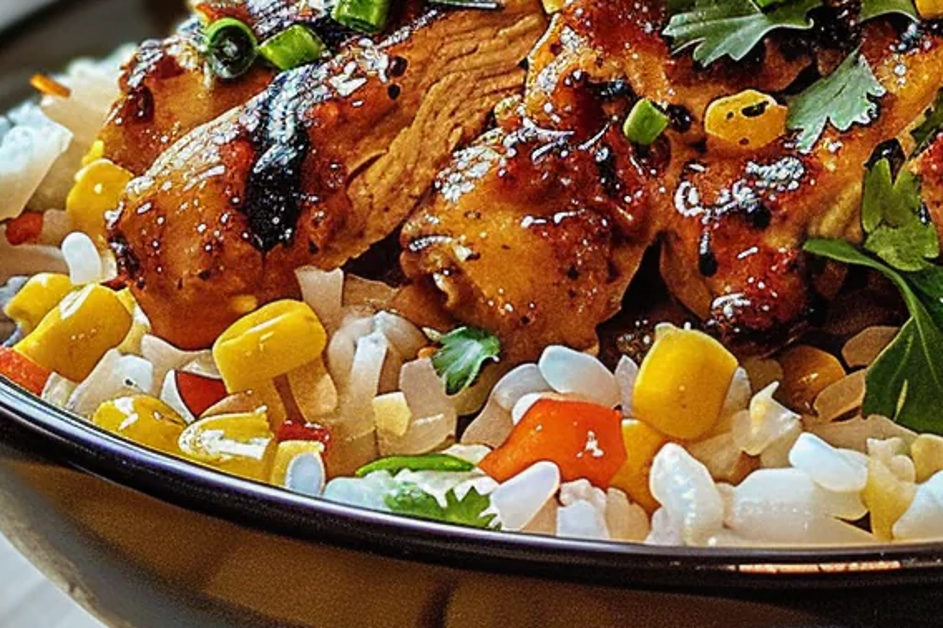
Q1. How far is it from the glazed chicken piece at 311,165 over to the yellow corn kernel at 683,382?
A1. Approx. 4.7 cm.

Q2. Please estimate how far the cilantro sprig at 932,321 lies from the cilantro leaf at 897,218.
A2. Approx. 1.1 cm.

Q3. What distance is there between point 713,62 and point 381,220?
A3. Approx. 3.8 cm.

